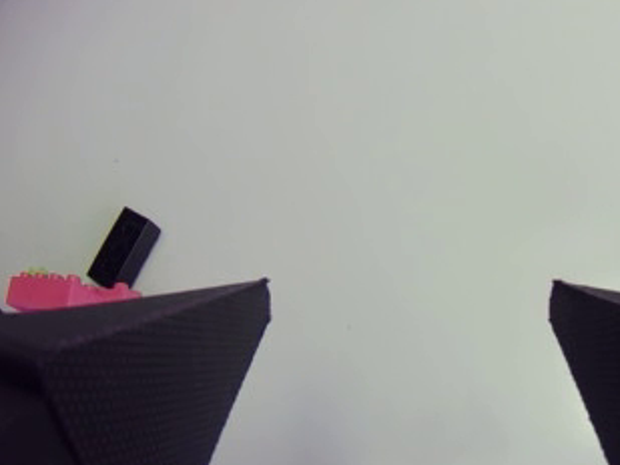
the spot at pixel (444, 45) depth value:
366 millimetres
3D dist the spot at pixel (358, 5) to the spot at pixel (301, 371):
344 millimetres
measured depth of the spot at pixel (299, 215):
328 millimetres
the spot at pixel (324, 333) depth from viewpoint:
288 millimetres
